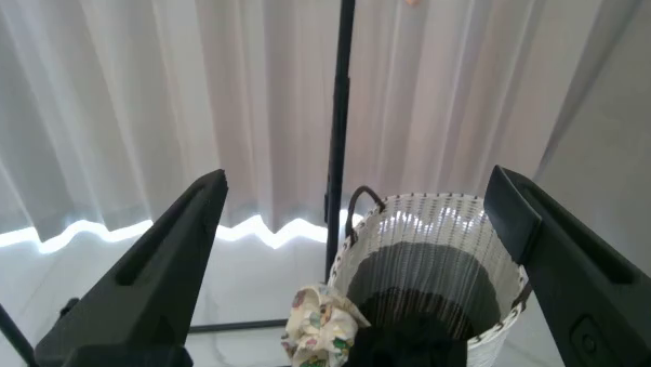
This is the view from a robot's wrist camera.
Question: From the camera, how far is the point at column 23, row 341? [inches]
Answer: 31.5 inches

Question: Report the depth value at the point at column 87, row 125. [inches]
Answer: 42.1 inches

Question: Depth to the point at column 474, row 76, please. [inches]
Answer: 45.6 inches

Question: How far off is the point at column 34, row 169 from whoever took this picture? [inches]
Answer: 44.1 inches

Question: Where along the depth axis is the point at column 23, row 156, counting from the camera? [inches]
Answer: 43.0 inches

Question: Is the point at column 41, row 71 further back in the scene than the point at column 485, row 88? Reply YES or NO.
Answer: NO

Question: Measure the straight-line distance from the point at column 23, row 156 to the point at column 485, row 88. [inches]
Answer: 59.8 inches

